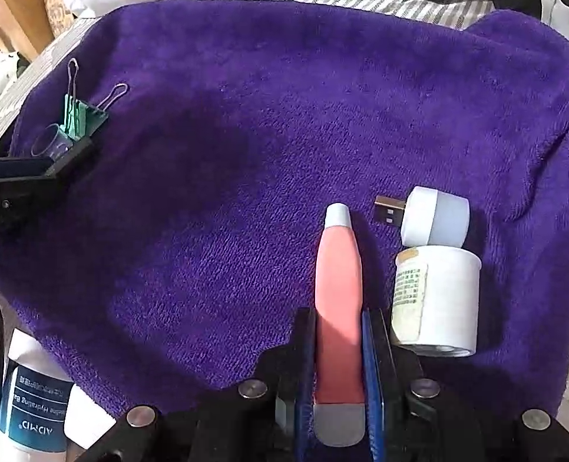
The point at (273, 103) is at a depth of 0.185 m.
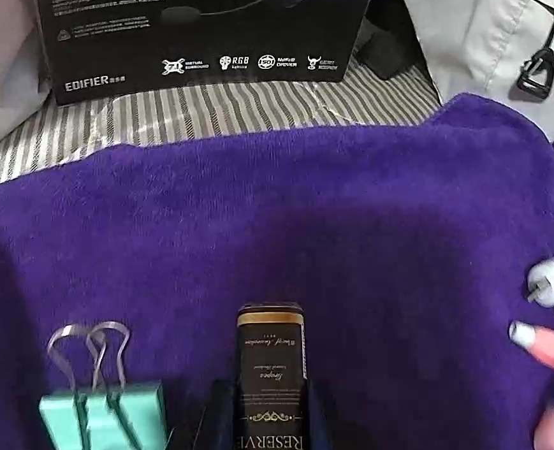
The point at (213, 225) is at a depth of 0.174 m.
